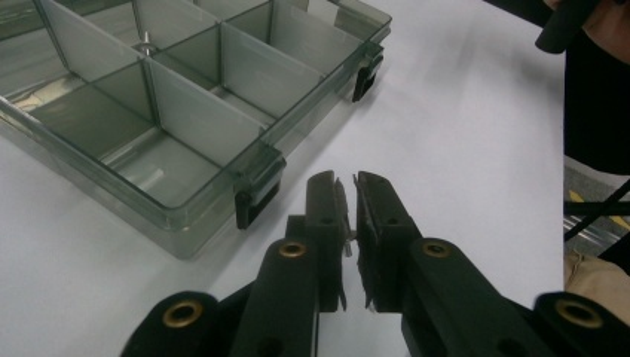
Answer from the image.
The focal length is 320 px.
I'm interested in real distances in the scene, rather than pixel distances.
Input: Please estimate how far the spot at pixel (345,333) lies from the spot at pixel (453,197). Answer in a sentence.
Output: I'd say 10.3cm.
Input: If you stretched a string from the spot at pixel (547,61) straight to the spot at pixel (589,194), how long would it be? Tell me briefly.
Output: roughly 143.0cm
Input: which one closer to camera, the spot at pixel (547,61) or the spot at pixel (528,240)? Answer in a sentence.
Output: It looks like the spot at pixel (528,240) is nearer.
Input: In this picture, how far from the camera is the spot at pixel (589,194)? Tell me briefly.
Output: Estimated at 139.4cm.
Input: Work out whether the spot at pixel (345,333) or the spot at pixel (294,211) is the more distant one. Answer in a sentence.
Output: The spot at pixel (294,211) lies farther out.
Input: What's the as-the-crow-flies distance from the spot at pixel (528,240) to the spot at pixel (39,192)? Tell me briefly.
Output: Just about 23.9cm.
